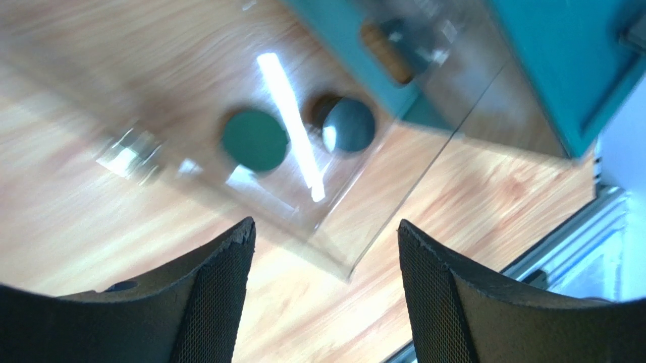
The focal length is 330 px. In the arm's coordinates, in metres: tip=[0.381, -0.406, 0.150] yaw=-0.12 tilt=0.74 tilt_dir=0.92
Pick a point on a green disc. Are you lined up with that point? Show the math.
Green disc: at (254, 136)
Going straight down, the gripper lands at: (262, 173)
Gap right in the picture ≈ -0.005 m
Gap up in the picture ≈ 0.029 m
Picture right, in the arm's axes = (cos(yaw), sin(yaw)) = (cos(-0.12), sin(-0.12)) = (0.993, -0.120)
Picture up, in the arm's axes = (-sin(yaw), cos(yaw)) = (0.120, 0.993)
Move = gap right × picture right + gap up × picture up = -0.005 × (0.993, -0.120) + 0.029 × (0.120, 0.993) = (-0.001, 0.029) m
Target = tip + move = (0.381, -0.406) + (-0.001, 0.029) = (0.380, -0.377) m
Length of the move = √((-0.001)² + 0.029²) = 0.029 m
Lined up (within 0.02 m)? 0.029 ≥ 0.02, so no
